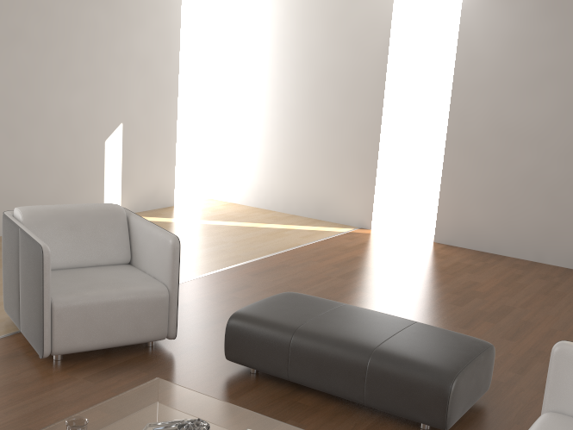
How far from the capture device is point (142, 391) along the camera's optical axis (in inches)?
122

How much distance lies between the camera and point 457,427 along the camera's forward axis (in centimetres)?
363

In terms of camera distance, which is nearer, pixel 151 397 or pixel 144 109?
pixel 151 397

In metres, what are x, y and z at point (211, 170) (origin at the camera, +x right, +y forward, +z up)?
(-0.88, 9.07, 0.53)

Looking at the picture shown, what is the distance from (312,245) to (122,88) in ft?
7.99

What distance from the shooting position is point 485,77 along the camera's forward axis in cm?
717

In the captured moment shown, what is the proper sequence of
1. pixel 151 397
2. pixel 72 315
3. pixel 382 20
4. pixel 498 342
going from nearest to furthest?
pixel 151 397 → pixel 72 315 → pixel 498 342 → pixel 382 20

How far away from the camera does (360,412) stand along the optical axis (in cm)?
372

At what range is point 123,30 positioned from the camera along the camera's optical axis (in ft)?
24.5

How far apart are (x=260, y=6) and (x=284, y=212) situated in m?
2.26

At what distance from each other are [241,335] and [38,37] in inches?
154

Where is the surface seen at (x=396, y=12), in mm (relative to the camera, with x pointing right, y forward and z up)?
(1099, 7672, 2013)

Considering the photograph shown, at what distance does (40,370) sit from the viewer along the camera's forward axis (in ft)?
13.0

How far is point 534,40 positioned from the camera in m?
6.89

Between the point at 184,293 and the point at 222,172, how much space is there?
372 centimetres

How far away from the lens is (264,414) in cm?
363

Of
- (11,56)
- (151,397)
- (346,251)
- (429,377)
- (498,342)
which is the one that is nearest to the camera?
(151,397)

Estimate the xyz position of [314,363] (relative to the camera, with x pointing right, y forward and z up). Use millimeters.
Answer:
(137, 3764, -736)

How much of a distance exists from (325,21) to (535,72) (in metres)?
2.27

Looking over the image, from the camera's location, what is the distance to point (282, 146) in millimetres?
8489

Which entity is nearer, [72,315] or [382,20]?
[72,315]

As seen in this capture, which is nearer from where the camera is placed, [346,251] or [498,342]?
[498,342]

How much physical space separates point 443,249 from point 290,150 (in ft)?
6.89
